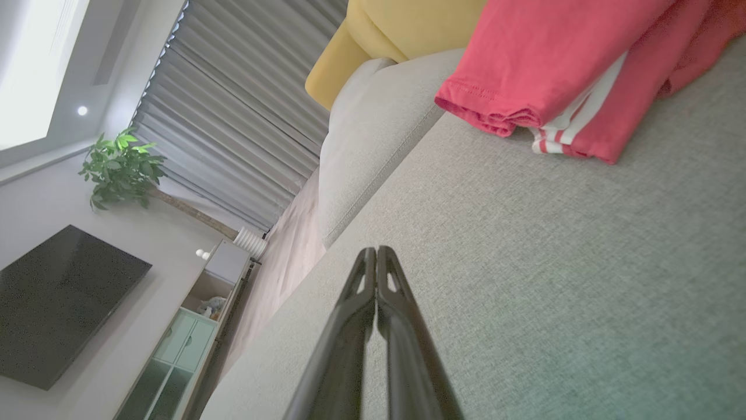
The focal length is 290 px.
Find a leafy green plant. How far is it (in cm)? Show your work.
Pixel: (119, 170)
Endpoints: (120, 131), (123, 201)
Size in pixels = √((123 − 120)² + (201 − 131)²) = 70 px
Actual size ≈ 70.9 cm
Distance from the camera = focal length × actual size ÷ size in pixels = 290 × 70.9 ÷ 70 = 293.7 cm
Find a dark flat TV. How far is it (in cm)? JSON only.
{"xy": [57, 303], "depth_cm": 187.5}
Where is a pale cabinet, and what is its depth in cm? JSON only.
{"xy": [197, 326], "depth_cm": 217.4}
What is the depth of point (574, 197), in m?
0.16
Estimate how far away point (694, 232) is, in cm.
11.1
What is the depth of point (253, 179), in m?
3.78
